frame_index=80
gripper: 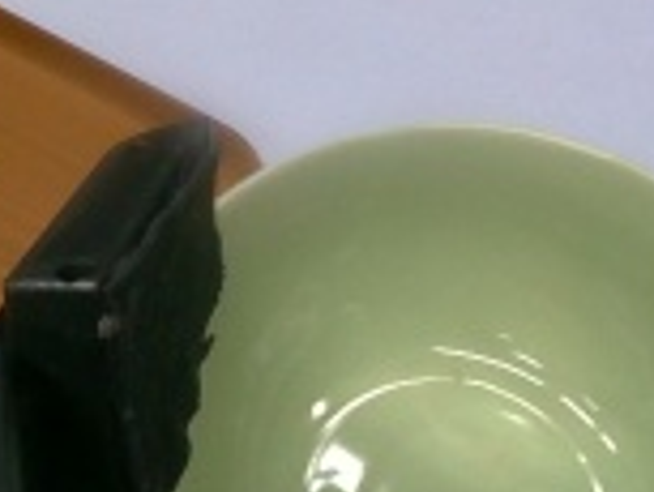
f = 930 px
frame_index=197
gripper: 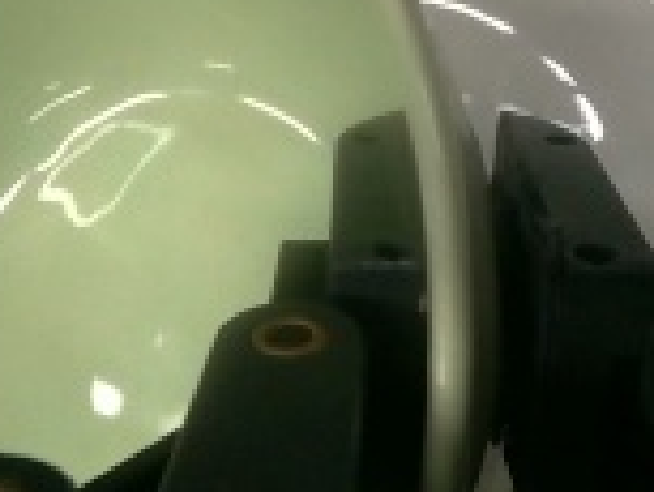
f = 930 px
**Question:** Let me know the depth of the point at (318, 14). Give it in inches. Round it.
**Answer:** 5

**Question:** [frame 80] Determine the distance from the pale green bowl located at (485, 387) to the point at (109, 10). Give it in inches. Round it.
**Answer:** 9

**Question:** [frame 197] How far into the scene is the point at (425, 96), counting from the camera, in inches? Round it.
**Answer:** 3

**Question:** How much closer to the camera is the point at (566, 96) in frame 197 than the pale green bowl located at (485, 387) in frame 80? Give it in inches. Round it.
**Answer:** 3

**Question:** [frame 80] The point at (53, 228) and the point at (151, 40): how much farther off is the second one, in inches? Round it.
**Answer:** 11

